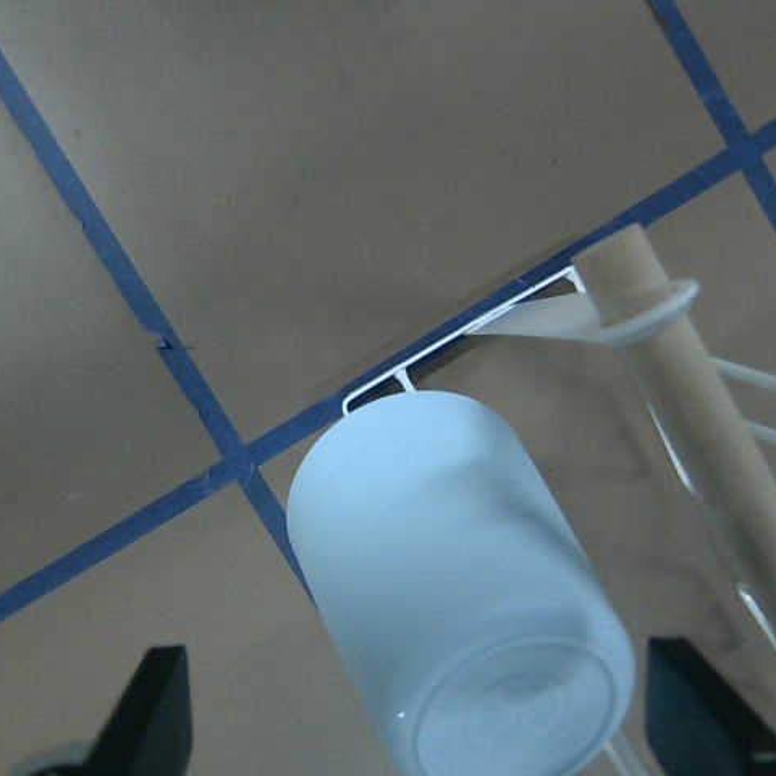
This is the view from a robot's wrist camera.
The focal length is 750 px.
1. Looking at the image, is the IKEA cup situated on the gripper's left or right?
right
